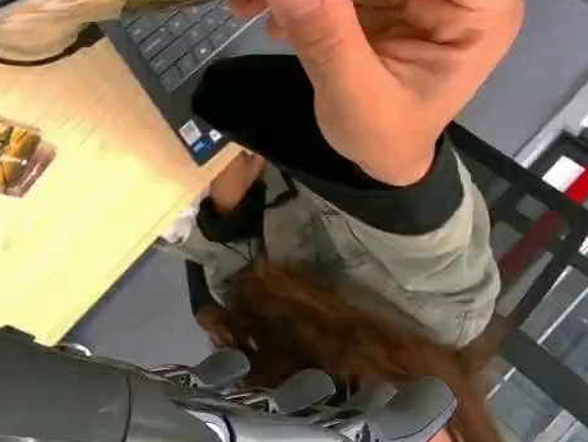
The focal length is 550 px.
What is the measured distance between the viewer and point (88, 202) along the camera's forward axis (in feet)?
1.765

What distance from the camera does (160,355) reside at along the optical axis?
2.121 m

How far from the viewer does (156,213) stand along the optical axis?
60.9 centimetres

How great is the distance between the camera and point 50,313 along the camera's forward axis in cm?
58.6

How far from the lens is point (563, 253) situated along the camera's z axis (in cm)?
101.1

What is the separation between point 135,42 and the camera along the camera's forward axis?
1.521ft

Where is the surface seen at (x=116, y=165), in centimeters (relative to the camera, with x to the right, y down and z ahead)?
(-16.9, -5.2, 53.5)

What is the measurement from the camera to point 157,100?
1.677 feet

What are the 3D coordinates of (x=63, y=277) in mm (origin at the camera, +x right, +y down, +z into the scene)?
(-238, 59, 571)

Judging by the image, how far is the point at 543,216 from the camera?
101.5 cm

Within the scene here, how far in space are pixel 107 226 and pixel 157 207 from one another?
58mm

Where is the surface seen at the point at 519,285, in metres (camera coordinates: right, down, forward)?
(0.423, 0.121, 1.018)

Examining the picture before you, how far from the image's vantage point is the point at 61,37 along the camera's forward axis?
431 millimetres
